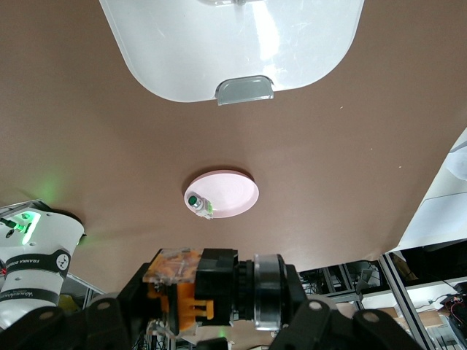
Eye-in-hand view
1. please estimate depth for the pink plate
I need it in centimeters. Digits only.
71.2
